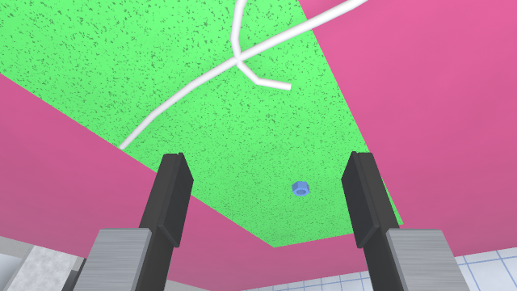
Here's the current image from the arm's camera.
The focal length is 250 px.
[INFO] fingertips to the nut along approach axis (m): 0.099
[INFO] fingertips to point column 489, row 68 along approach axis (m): 0.106
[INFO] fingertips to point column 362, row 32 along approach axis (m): 0.109
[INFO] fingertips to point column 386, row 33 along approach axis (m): 0.108
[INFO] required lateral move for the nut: right
